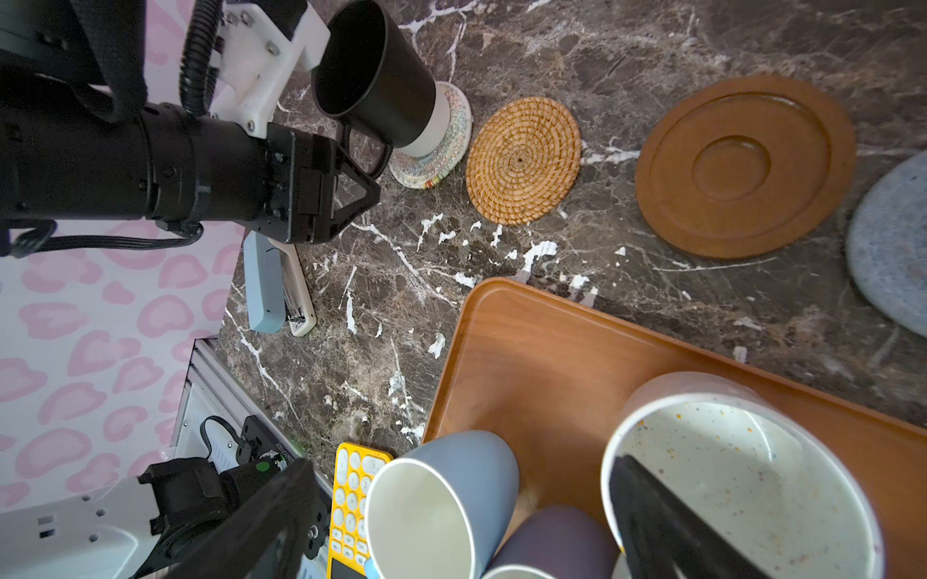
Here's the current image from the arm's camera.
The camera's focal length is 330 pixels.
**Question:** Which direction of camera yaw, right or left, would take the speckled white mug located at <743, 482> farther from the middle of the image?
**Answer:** Left

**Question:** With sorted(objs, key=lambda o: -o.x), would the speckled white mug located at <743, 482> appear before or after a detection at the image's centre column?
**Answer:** Before

